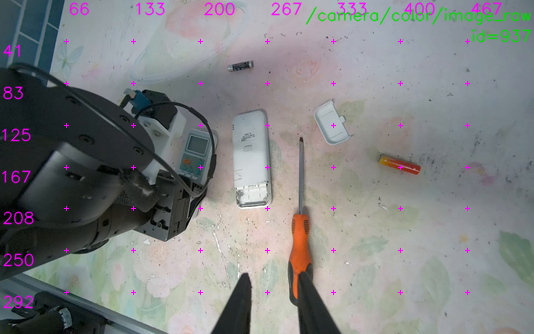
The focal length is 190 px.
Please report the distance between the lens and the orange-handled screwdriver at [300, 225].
238 millimetres

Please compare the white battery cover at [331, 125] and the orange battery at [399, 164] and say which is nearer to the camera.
The orange battery

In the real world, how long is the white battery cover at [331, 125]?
57 millimetres

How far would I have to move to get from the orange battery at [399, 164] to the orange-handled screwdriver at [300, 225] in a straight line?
136 millimetres

